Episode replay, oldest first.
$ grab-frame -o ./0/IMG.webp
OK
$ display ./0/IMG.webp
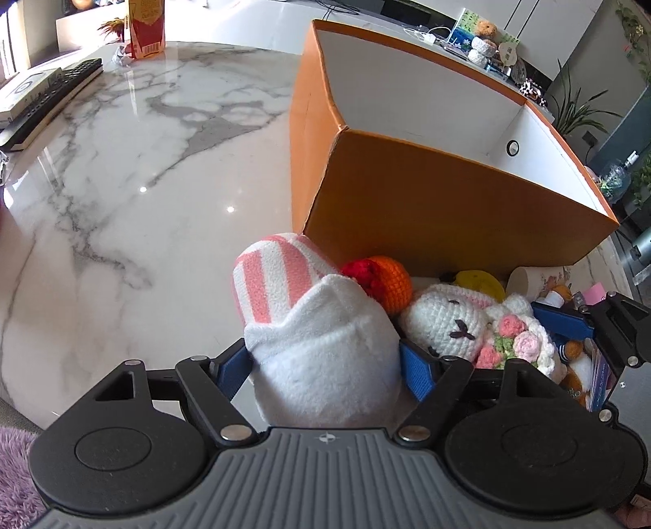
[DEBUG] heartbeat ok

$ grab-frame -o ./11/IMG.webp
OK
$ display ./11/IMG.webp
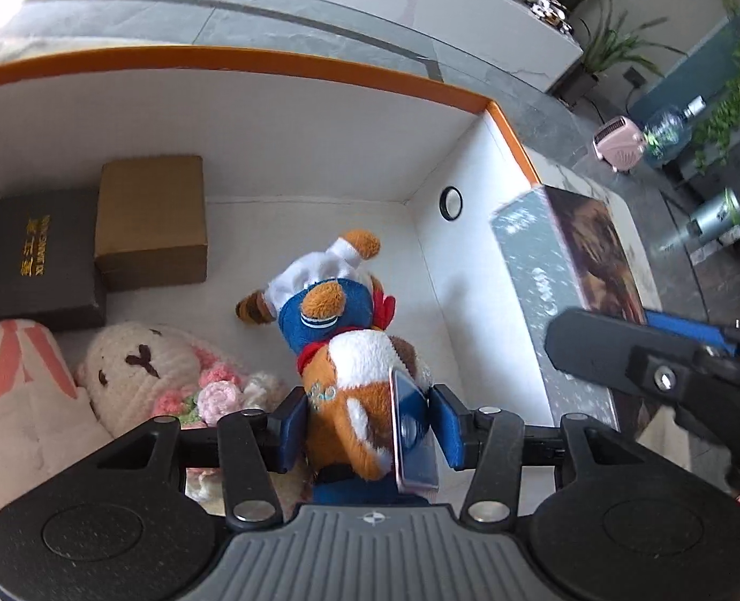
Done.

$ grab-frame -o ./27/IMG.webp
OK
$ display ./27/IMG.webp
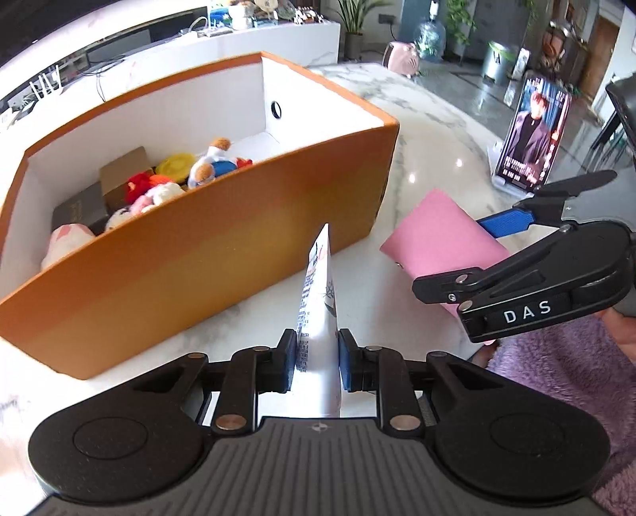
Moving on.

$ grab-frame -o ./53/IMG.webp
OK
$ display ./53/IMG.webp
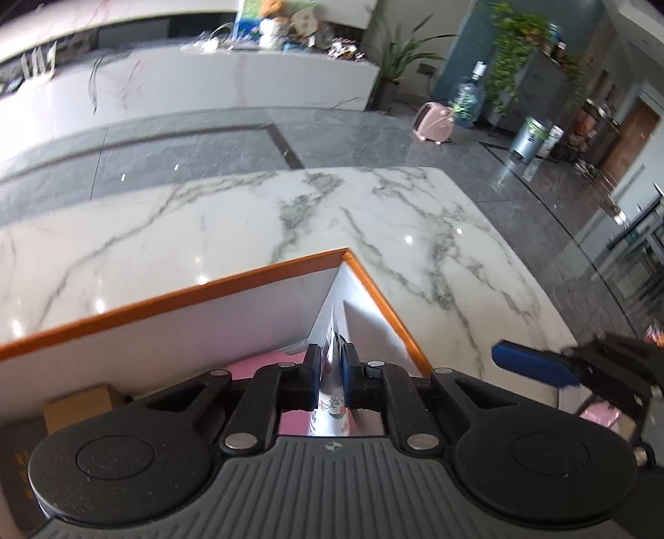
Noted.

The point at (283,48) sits 47.9 inches from the camera.
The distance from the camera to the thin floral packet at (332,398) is 5.1 inches.
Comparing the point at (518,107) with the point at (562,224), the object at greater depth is the point at (518,107).
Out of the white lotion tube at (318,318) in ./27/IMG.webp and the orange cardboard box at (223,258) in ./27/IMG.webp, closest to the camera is the white lotion tube.
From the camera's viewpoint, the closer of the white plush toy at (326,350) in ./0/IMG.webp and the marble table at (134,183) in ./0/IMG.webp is the white plush toy.
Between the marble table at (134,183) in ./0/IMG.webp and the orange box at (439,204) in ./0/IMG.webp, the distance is 9.3 inches.
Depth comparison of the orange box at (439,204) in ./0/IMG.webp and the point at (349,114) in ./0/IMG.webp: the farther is the point at (349,114) in ./0/IMG.webp.
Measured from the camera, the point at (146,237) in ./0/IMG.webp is 7.6 inches away.
